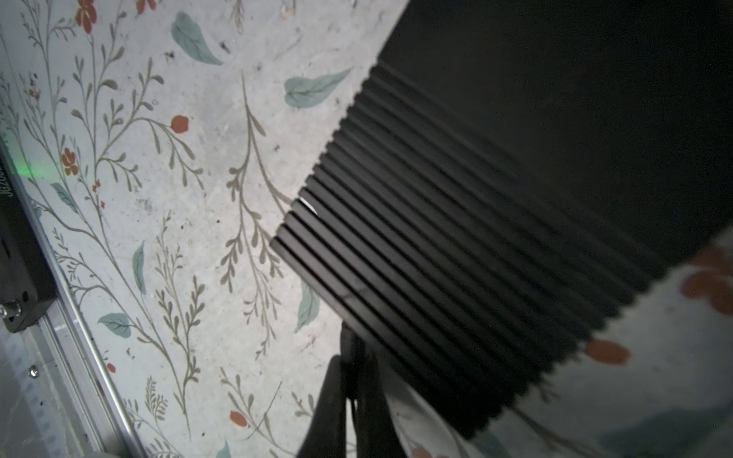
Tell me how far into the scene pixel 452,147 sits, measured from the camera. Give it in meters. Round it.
0.05 m
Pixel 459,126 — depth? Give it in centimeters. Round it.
5 cm
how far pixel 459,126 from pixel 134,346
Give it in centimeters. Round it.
20 cm
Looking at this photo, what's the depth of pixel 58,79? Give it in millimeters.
145 mm
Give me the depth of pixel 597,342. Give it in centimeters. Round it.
7 cm
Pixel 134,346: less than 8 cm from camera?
Nope
